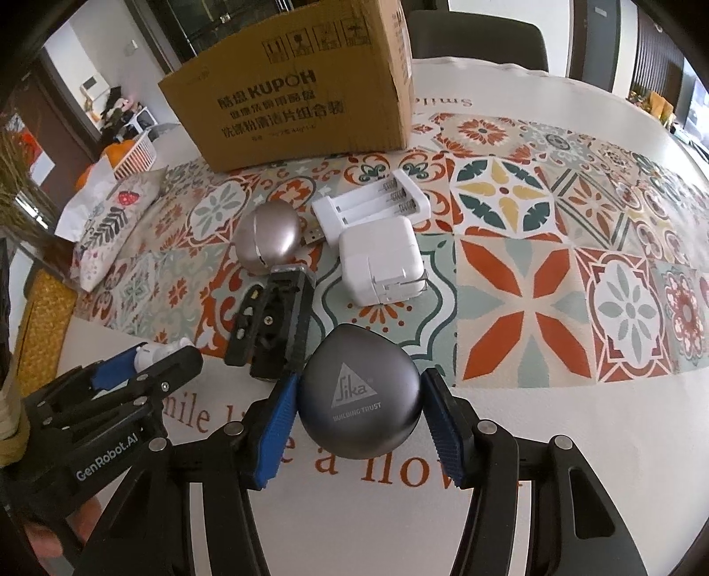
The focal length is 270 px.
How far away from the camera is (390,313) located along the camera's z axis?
0.521 ft

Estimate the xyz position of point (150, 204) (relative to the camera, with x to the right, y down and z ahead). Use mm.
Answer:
(-330, -159, 318)

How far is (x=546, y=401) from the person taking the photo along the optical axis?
117 millimetres

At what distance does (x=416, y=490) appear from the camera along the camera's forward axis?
11.4cm

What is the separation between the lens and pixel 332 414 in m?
0.099

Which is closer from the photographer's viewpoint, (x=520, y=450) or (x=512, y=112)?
(x=520, y=450)

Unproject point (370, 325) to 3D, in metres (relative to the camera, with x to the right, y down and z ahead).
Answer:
(0.007, 0.012, 0.159)

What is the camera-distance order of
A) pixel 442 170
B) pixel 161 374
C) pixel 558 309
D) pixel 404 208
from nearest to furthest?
pixel 161 374
pixel 558 309
pixel 404 208
pixel 442 170

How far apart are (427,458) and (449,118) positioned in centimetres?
31.8

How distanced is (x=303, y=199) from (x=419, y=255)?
0.130 m

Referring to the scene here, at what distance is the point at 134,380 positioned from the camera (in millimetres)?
92

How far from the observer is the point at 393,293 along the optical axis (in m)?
0.148

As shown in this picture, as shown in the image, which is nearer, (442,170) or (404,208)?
(404,208)

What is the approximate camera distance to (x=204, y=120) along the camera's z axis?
198mm

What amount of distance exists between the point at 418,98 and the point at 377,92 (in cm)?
16.3

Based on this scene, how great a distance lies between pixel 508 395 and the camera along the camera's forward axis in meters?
0.124

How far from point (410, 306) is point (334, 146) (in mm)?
173
